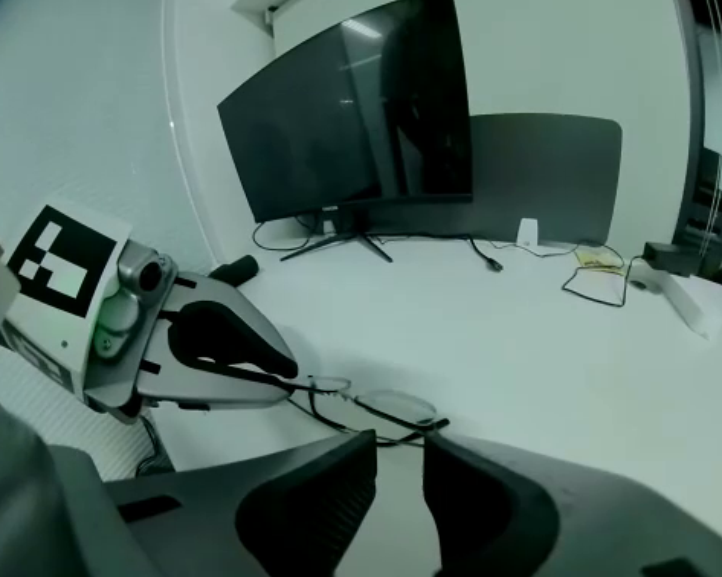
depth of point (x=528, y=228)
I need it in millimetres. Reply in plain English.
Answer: In this image, the depth of point (x=528, y=228) is roughly 397 mm.
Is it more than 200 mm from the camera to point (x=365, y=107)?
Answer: Yep
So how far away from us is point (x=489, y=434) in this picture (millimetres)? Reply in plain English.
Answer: The depth of point (x=489, y=434) is 133 mm.
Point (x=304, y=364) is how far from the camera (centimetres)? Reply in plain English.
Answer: Relative to the camera, point (x=304, y=364) sits at a depth of 25.6 cm.
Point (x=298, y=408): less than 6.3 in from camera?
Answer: Nope
